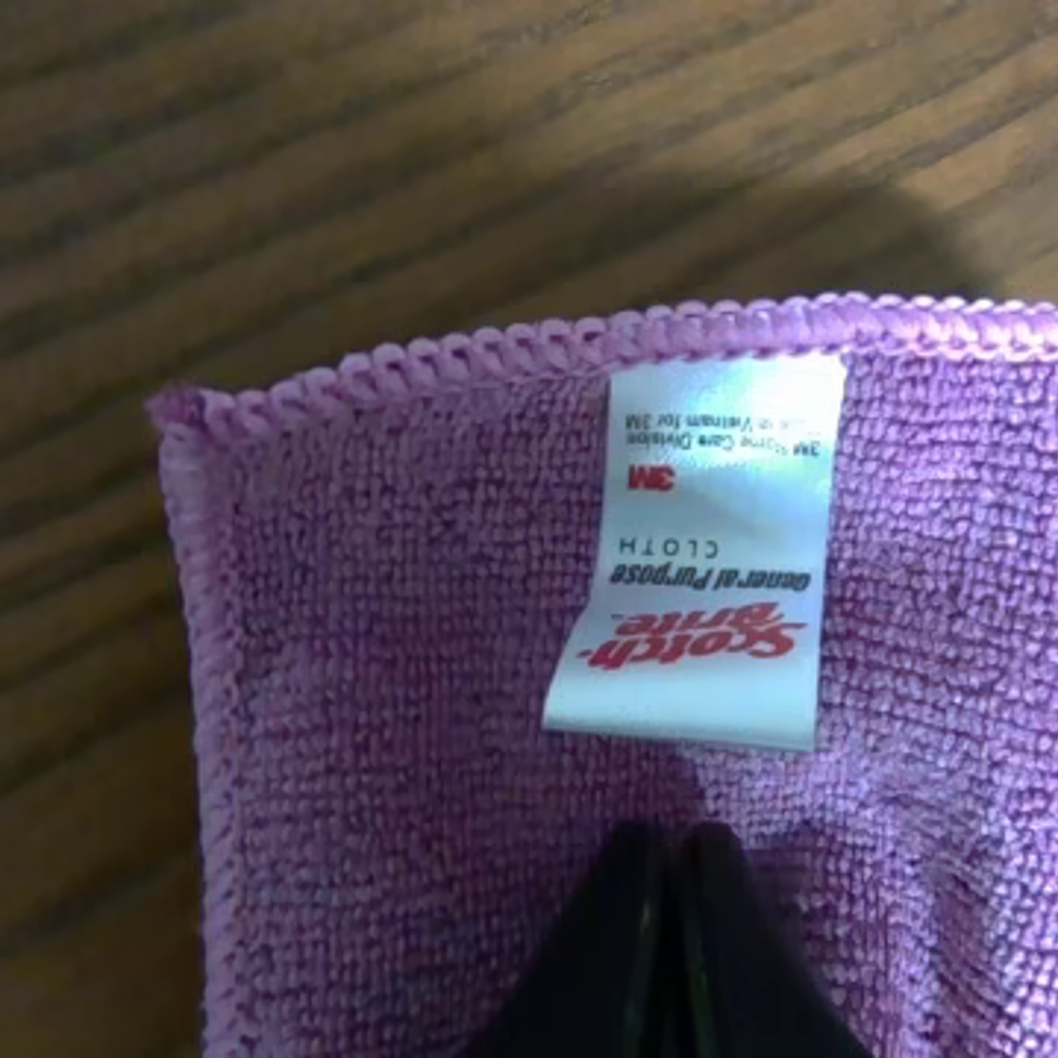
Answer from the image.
Someone sees this photo reflected in a mirror. Which half, right or left, should they look at to find the small white tag seen at (695, 645)?
left
For the small white tag seen at (695, 645) to be deleted by the crop, which half of the frame should be trimmed off, left or right?
right
